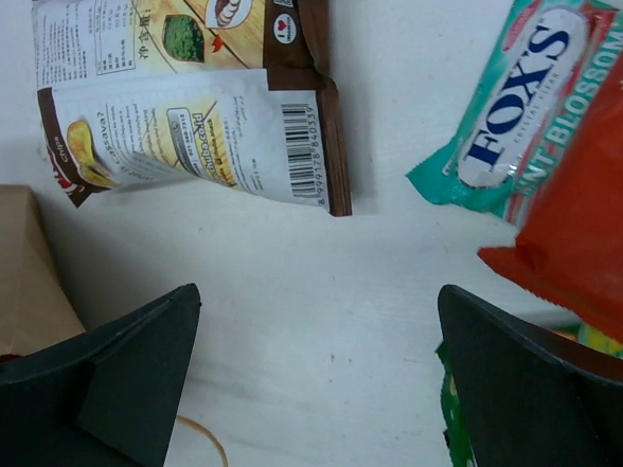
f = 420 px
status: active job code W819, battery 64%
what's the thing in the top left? a brown and white snack bag
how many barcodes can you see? just one
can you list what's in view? a brown and white snack bag, a teal fox's packet, a red-orange packet, a green packet, a brown box-like thing and two black gripper fingers on a white surface.
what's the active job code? W819
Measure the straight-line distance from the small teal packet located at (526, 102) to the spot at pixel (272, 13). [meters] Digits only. 0.149
